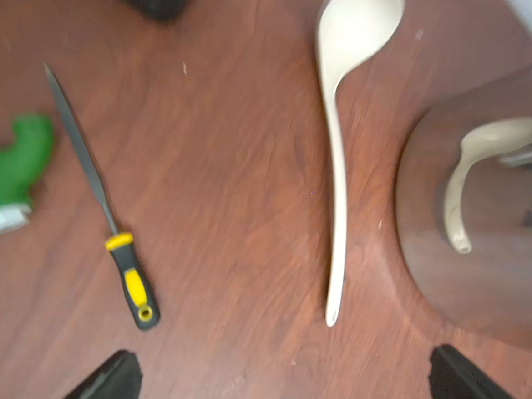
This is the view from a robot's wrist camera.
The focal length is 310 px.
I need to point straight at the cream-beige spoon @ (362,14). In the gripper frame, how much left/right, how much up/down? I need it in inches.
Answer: right: 2.6 inches and up: 3.5 inches
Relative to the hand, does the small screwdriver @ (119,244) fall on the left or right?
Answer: left
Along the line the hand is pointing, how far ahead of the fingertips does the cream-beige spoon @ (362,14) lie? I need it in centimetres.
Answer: approx. 24.4 centimetres
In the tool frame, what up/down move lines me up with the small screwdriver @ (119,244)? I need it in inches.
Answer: down: 1.1 inches
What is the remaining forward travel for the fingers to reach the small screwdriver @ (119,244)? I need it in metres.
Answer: approx. 0.089 metres
